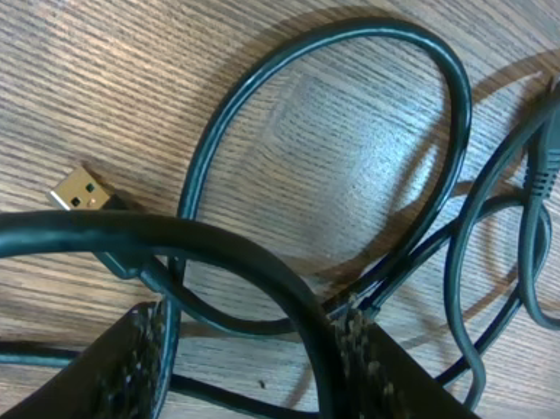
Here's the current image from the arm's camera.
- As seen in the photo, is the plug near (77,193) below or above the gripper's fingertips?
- above
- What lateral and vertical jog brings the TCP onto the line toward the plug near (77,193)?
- left by 4.8 cm; up by 0.8 cm
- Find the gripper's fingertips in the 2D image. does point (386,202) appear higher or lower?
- higher
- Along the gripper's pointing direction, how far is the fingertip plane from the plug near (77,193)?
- around 4.2 cm
